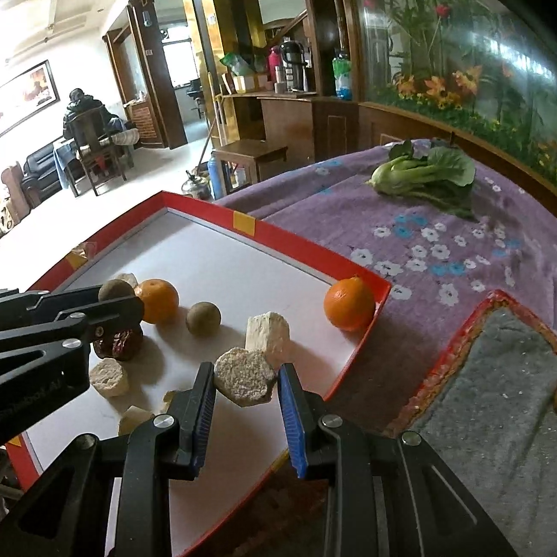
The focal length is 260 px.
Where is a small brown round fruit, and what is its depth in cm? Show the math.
Pixel: (202, 320)
Edges: (185, 319), (220, 319)
Apparent size = 220 - 185 = 35 px
True size ≈ 2.2 cm
Depth = focal length × true size / apparent size = 260 × 2.2 / 35 = 16.3 cm
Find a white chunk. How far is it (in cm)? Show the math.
Pixel: (269, 329)
Edges: (246, 339), (289, 341)
Apparent size = √((289 - 246)² + (341 - 339)²) = 43 px
True size ≈ 2.4 cm
Depth = focal length × true size / apparent size = 260 × 2.4 / 43 = 14.5 cm
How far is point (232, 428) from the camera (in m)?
0.13
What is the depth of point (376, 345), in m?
0.16
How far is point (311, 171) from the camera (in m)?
0.33
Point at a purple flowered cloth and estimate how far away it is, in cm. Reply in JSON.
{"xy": [443, 262], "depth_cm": 20.6}
